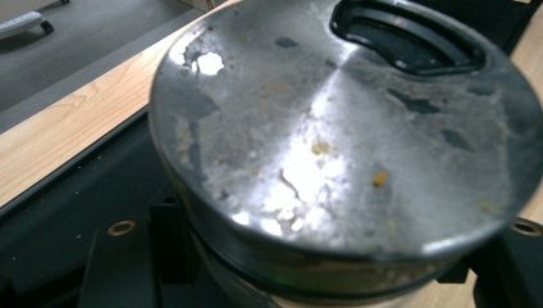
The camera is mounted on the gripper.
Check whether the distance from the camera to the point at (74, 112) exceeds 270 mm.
no

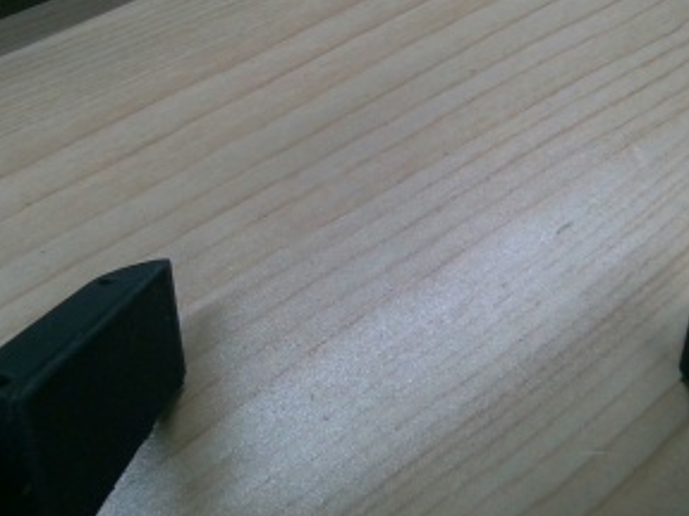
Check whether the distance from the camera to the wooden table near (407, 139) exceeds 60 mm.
yes

